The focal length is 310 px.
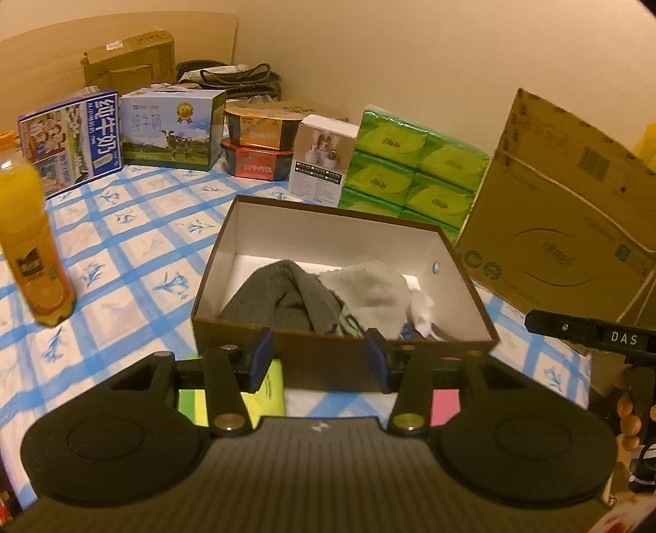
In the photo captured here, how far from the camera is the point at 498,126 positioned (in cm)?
84.9

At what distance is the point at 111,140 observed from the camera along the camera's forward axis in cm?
61.5

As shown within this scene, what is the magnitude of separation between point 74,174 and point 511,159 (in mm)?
965

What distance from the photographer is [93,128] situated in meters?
0.552

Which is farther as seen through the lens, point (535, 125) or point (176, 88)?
point (176, 88)

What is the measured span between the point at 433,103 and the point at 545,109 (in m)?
0.683

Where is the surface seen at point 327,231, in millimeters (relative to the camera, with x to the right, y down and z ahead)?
(12, -46, 489)

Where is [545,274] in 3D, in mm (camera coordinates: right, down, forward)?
(436, 28, 473)

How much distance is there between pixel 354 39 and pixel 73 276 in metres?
1.268

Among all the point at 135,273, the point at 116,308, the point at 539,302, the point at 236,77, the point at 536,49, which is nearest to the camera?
the point at 116,308

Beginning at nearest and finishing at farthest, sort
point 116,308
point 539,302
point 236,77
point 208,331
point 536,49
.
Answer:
point 208,331, point 116,308, point 539,302, point 536,49, point 236,77

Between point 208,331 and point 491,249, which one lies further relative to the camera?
point 491,249

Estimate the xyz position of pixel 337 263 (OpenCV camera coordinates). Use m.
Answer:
(0.031, 0.007, 0.531)

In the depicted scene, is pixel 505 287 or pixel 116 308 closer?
pixel 116 308

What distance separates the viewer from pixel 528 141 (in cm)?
41.3

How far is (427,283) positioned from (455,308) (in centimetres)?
10.2

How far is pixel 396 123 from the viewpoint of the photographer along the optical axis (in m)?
0.530

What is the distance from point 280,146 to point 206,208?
0.778ft

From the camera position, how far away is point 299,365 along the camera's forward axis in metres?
0.304

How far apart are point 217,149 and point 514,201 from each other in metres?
0.738

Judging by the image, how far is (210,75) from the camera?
1.118 m

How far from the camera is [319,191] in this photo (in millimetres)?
685

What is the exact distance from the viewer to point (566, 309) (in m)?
0.459
